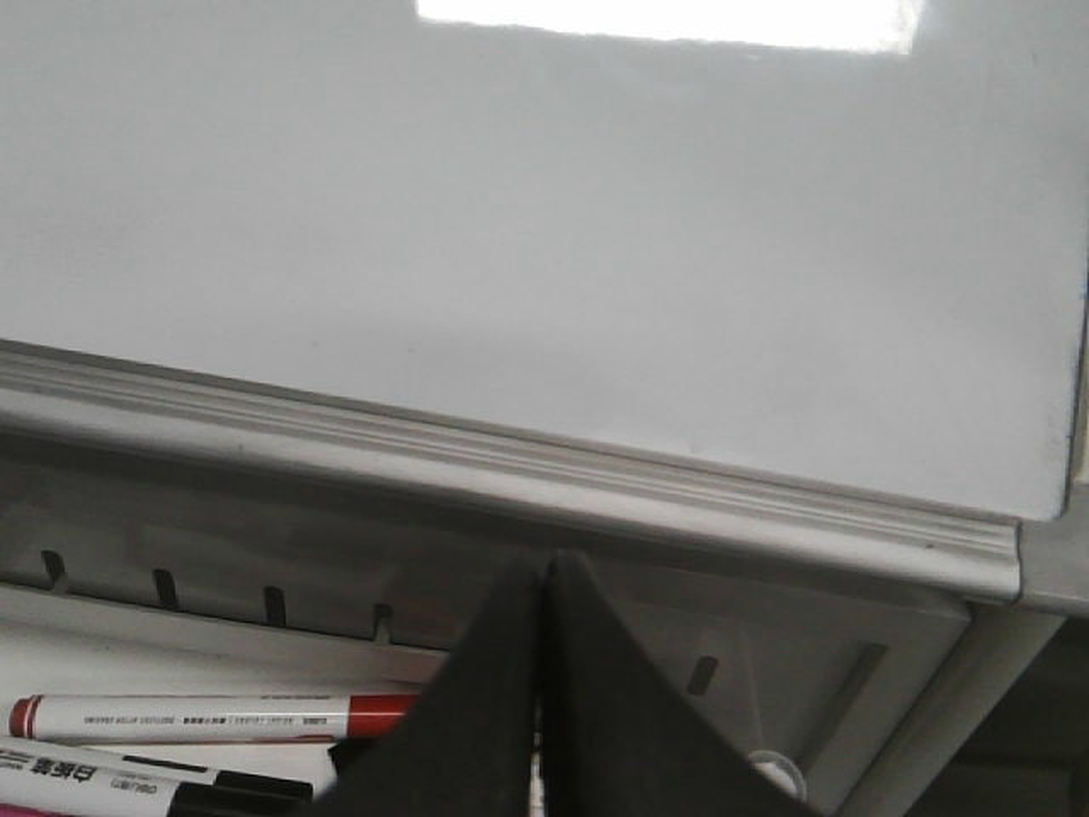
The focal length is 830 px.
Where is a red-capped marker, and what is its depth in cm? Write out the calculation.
Location: (206, 717)
Opposite edges: (210, 697), (211, 743)
Apparent size = sqrt((211 - 210)^2 + (743 - 697)^2) = 46 px
Real size: about 1.6 cm
Depth = focal length * real size / apparent size = 830 * 1.6 / 46 = 28.9 cm
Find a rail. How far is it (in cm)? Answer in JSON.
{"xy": [513, 462], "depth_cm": 19.9}
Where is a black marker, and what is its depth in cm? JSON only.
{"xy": [138, 788], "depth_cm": 26.9}
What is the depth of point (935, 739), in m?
0.270
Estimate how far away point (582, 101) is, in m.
0.209
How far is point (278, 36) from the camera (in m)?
0.208
